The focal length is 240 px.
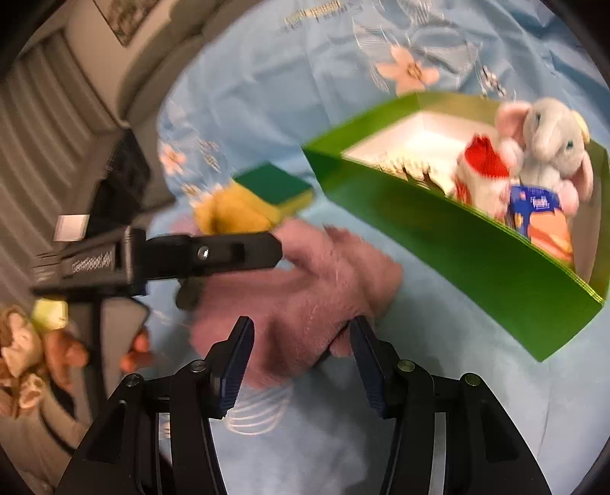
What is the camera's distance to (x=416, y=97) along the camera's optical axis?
0.801ft

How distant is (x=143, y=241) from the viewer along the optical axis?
0.228ft

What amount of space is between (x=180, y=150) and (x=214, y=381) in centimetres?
63.6

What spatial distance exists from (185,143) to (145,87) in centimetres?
56.2

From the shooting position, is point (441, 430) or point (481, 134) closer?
point (441, 430)

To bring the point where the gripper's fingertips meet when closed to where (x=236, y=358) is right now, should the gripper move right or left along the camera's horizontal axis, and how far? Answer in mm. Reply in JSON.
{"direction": "left", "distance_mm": 27}

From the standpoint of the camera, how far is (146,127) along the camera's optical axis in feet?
2.022

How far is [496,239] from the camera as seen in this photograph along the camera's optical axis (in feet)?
0.258

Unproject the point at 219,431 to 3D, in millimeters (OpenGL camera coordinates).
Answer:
(-64, -132, -137)

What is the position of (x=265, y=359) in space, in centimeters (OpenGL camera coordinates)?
(-2.4, -6.5, -14.3)

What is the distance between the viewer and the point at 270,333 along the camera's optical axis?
14.7cm

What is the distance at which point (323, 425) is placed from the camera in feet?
0.387

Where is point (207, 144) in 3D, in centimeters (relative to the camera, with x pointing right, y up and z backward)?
(-23.1, 28.1, -48.9)

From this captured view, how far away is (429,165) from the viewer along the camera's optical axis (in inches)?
6.32

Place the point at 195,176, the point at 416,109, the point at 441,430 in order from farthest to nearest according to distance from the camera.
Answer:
the point at 195,176
the point at 416,109
the point at 441,430

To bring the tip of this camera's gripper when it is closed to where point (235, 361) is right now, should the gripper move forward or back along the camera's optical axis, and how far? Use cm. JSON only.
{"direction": "back", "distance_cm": 4.6}

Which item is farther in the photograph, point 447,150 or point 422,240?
point 447,150

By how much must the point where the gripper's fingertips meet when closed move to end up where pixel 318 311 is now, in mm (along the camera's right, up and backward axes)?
(7, 7, -1)

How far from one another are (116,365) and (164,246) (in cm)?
10.8

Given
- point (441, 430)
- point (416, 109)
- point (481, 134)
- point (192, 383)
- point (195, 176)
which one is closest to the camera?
point (192, 383)

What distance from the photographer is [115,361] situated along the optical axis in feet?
0.354

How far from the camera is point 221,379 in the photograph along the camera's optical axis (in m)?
0.069

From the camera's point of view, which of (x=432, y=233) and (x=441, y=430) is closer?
(x=441, y=430)

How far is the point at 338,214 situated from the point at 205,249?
0.180 m

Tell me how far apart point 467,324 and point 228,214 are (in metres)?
0.278

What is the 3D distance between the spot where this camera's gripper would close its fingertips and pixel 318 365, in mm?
42

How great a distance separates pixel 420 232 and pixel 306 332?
0.319ft
